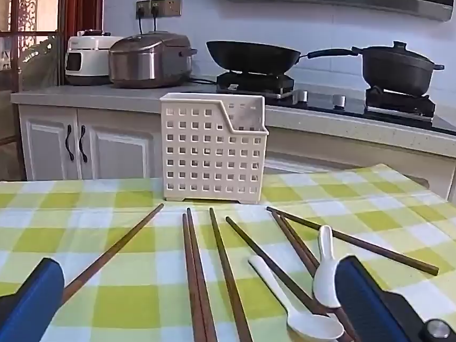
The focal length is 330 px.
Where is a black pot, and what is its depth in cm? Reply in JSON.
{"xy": [400, 69], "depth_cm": 74.5}
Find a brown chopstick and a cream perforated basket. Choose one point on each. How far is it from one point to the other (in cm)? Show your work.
Brown chopstick: pixel (243, 331), depth ≈ 23.4 cm
Cream perforated basket: pixel (214, 137), depth ≈ 43.6 cm
Offset across the image ≈ 17.1 cm
Depth offset = 43.6 - 23.4 = 20.2 cm
Straight-line distance = √(offset across the image² + depth offset²) = √(17.1² + 20.2²) = 26.5 cm
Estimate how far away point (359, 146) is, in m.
0.675
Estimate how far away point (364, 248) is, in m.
0.350
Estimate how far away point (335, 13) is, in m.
1.099
